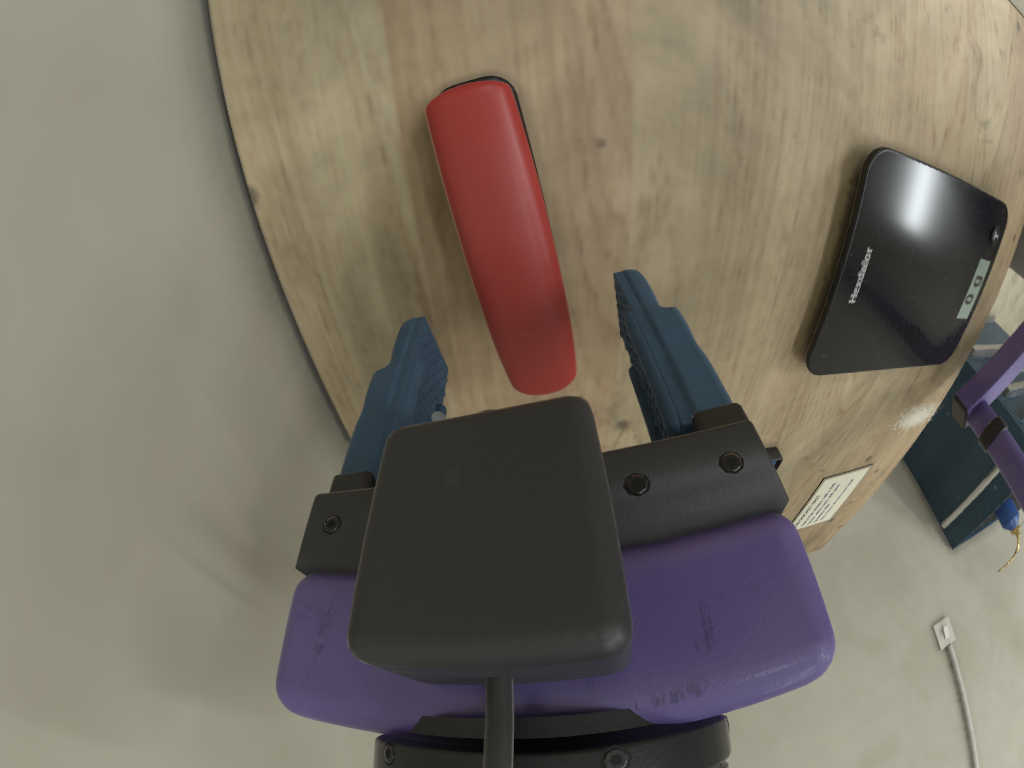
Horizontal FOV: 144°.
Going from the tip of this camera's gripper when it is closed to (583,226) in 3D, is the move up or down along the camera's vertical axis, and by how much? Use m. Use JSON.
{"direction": "up", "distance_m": 0.057}

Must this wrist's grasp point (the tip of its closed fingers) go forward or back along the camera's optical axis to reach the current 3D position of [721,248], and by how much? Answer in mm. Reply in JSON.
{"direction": "forward", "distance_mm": 44}

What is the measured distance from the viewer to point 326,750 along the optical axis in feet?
0.564

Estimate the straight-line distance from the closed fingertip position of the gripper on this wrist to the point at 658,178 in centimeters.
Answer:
10.6

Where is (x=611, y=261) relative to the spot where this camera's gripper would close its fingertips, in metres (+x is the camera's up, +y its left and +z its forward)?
(0.042, -0.049, 0.052)

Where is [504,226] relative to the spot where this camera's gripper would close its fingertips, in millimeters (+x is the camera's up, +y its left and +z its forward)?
(34, 8, -14)

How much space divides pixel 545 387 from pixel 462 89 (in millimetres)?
132

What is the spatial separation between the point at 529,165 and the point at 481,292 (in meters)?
0.053

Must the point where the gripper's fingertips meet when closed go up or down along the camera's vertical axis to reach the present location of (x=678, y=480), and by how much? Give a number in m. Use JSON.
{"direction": "down", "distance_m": 0.040}

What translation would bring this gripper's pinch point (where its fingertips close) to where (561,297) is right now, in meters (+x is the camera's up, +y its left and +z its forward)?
(0.011, -0.015, 0.005)

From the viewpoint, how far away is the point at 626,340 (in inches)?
5.58

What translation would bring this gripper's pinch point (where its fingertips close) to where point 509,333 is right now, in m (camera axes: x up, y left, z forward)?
(-0.003, 0.006, 0.012)

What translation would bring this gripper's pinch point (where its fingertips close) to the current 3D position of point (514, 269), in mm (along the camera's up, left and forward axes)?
(20, 4, -5)

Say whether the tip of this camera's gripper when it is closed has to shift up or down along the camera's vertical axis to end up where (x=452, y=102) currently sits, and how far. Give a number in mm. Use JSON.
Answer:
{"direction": "up", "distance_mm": 77}

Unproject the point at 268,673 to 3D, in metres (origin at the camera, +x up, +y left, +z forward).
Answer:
(-0.154, 0.130, 0.151)

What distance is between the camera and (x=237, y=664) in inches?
5.17

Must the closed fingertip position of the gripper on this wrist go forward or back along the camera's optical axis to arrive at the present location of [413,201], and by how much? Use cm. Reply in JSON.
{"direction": "forward", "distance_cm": 2.8}

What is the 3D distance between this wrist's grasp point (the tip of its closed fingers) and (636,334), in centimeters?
5.4

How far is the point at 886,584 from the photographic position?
0.703 metres

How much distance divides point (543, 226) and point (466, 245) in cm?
3.0
